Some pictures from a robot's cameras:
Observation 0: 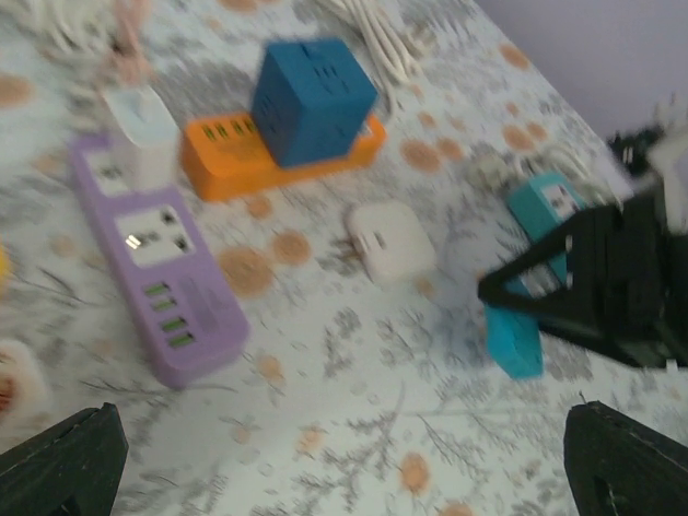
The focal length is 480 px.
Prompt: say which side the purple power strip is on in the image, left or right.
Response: left

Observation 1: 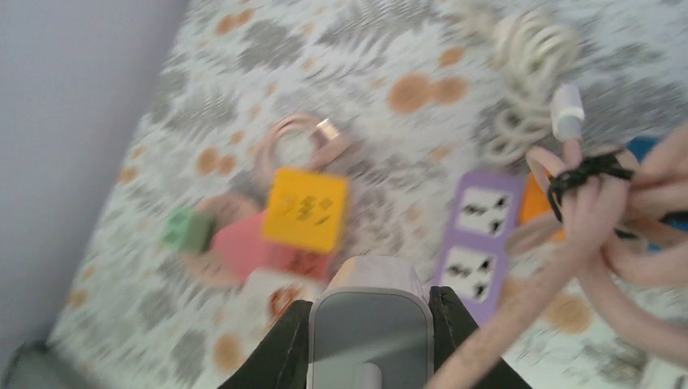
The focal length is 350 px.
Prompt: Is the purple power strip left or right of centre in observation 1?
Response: right

